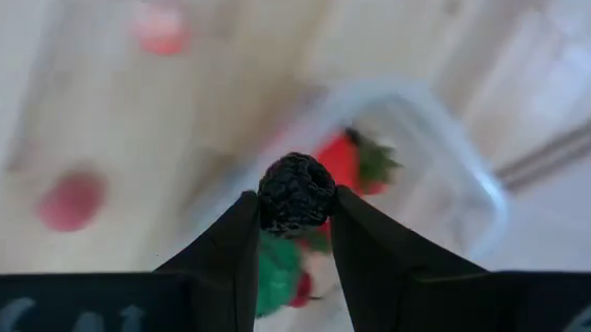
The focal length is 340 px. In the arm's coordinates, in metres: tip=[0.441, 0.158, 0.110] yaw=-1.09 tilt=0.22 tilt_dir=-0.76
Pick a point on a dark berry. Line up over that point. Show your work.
Dark berry: at (297, 194)
Going straight down, the gripper lands at: (294, 204)
Error right in the picture: about -0.002 m
Error up in the picture: about 0.007 m
Picture right, in the arm's axes = (cos(yaw), sin(yaw)) = (cos(-1.09), sin(-1.09)) = (0.462, -0.887)
Picture up, in the arm's axes = (-sin(yaw), cos(yaw)) = (0.887, 0.462)
Move = error right * picture right + error up * picture up = -0.002 * (0.462, -0.887) + 0.007 * (0.887, 0.462) = (0.005, 0.005) m
Target = tip + move = (0.441, 0.158) + (0.005, 0.005) = (0.446, 0.163) m
Length of the move = sqrt(0.005^2 + 0.005^2) = 0.007 m
Lined up already (within 0.02 m)? 0.007 < 0.02, so yes
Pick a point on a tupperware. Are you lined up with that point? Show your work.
Tupperware: at (449, 153)
Going straight down, the gripper lands at: (294, 204)
Error right in the picture: about 0.154 m
Error up in the picture: about -0.027 m (as if seen from straight overhead; perspective puts the point's pixel above the landing spot)
Picture right, in the arm's axes = (cos(yaw), sin(yaw)) = (cos(-1.09), sin(-1.09)) = (0.462, -0.887)
Picture up, in the arm's axes = (-sin(yaw), cos(yaw)) = (0.887, 0.462)
Move = error right * picture right + error up * picture up = 0.154 * (0.462, -0.887) + (-0.027) * (0.887, 0.462) = (0.047, -0.149) m
Target = tip + move = (0.441, 0.158) + (0.047, -0.149) = (0.488, 0.009) m
Length of the move = sqrt(0.047^2 + (-0.149)^2) = 0.156 m
Lined up (within 0.02 m)? 0.156 >= 0.02, so no
